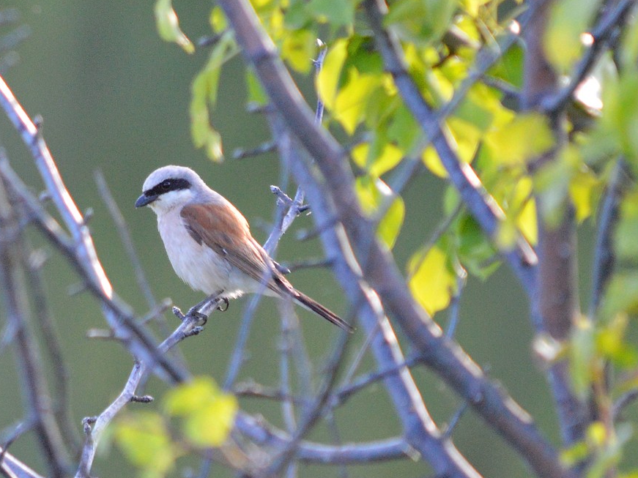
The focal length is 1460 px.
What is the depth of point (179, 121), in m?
1.21
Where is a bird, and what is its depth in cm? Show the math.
Location: (216, 241)
Edge pixels: (144, 181), (349, 332)
Size in pixels = √((349 - 144)² + (332 - 181)²) = 255 px
Physical size ≈ 16.3 cm
Distance from the camera = focal length × physical size / size in pixels = 1460 × 16.3 / 255 = 93.3 cm
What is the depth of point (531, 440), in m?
0.48
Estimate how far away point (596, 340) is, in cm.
44.5
